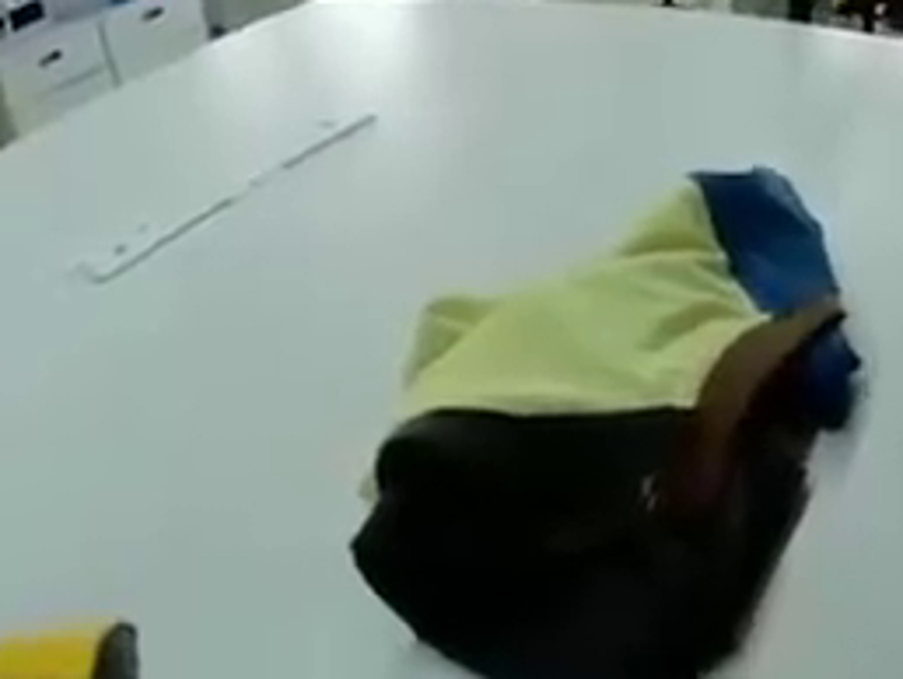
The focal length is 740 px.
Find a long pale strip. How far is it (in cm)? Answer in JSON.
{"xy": [222, 201], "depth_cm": 53.7}
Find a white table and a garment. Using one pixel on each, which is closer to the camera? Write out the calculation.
White table: at (5, 449), depth ≈ 32.5 cm
Garment: at (621, 449), depth ≈ 23.3 cm
Depths: 23.3 < 32.5
Closer: garment
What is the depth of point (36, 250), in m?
0.523
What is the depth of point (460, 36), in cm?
86.8
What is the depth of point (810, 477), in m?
0.277
